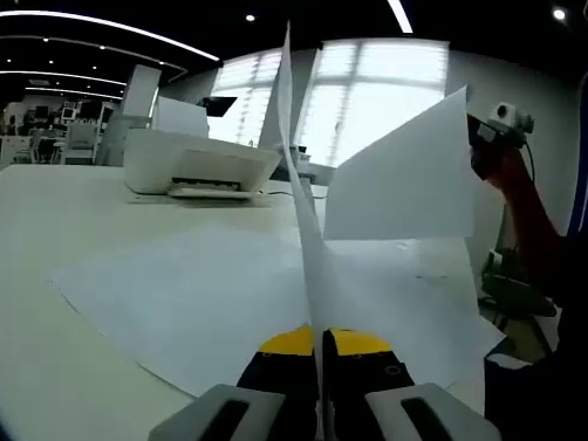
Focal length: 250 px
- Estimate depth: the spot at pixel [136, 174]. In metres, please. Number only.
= 0.477
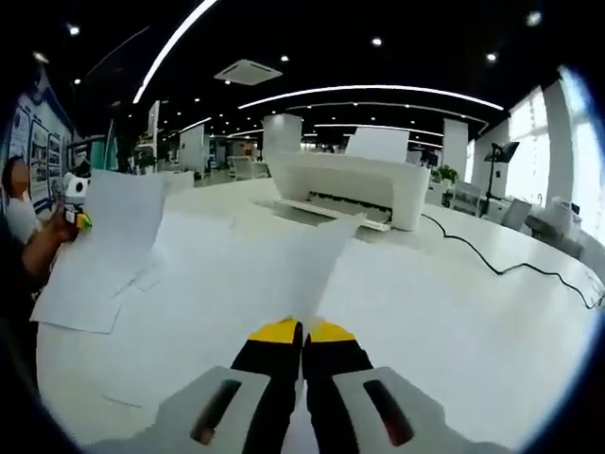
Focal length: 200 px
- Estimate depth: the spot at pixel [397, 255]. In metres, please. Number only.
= 0.299
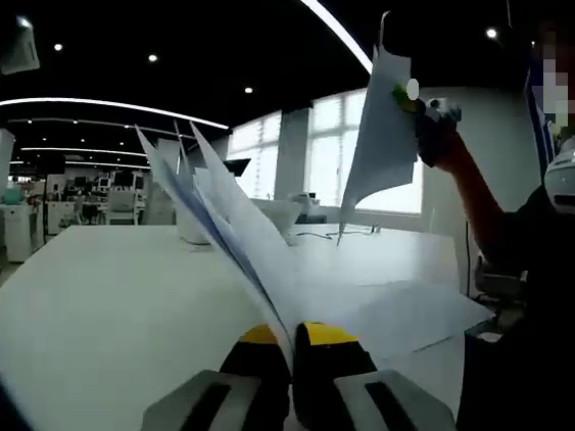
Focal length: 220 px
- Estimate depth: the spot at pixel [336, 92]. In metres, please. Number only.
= 2.882
